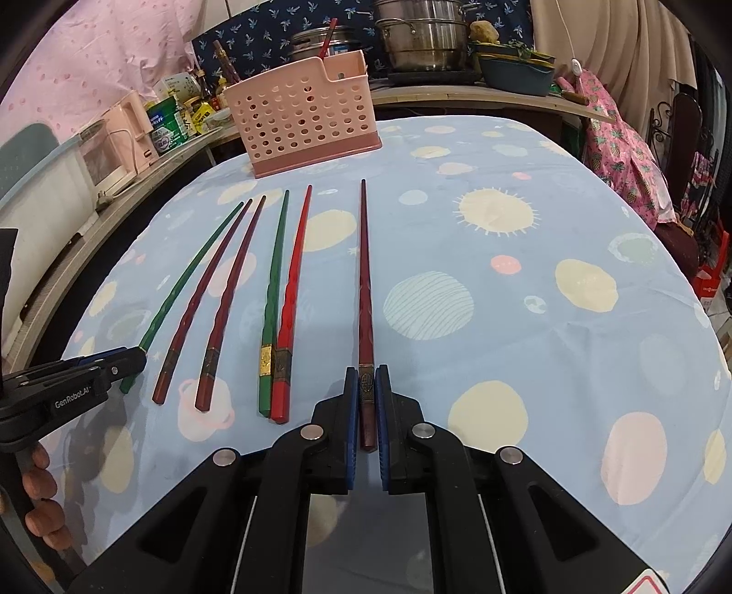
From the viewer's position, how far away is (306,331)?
15.6 centimetres

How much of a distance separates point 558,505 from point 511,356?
8.7 centimetres

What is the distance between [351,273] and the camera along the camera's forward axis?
180 millimetres

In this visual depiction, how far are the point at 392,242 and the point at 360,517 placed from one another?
0.545ft

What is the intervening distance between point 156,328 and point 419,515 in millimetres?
228

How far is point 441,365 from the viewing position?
12.8cm

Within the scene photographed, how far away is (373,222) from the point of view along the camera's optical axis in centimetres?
21.3

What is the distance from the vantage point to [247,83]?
0.247m

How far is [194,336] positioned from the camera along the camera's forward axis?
0.171m

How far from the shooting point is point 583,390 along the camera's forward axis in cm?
10.1

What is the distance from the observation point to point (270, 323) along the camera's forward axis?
16.1 cm

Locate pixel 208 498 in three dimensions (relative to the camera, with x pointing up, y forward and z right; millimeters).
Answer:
(-43, 45, -36)

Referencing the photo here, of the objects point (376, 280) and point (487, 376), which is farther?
point (376, 280)

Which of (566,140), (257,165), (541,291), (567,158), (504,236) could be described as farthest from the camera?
(566,140)

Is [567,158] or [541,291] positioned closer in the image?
[541,291]

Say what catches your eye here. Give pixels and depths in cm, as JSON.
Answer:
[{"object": "pink perforated utensil holder", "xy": [298, 119], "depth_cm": 29.6}]

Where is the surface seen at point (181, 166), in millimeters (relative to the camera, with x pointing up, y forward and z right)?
(312, 470, -412)

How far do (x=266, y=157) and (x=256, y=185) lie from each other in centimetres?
4.6
